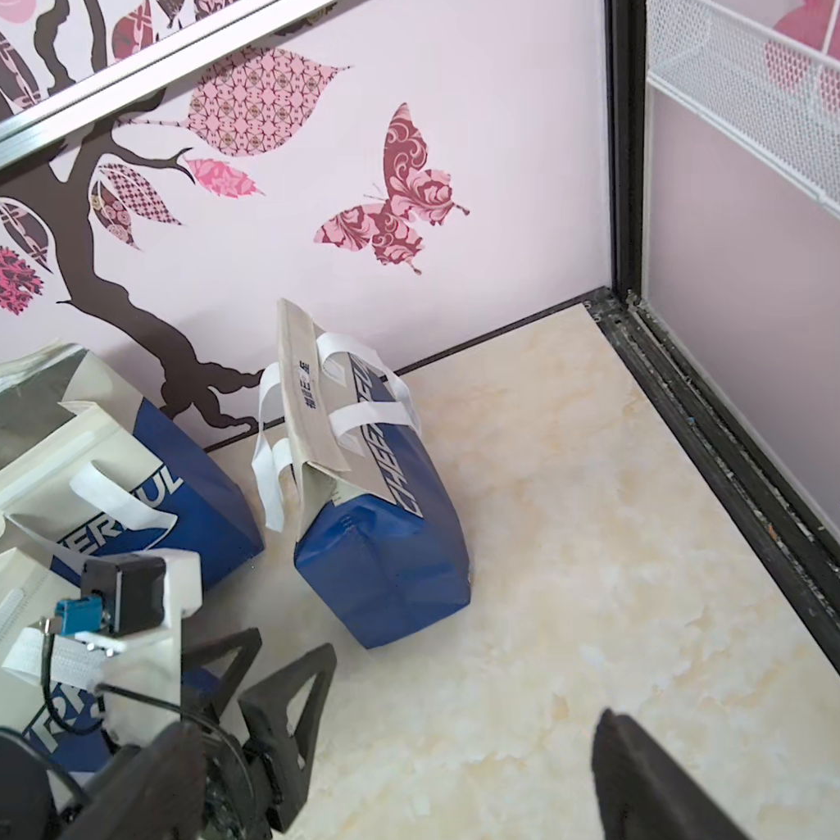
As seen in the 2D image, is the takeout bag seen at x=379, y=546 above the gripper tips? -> yes
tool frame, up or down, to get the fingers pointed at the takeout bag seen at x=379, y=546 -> down
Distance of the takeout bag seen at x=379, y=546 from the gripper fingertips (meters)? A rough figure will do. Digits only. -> 0.36
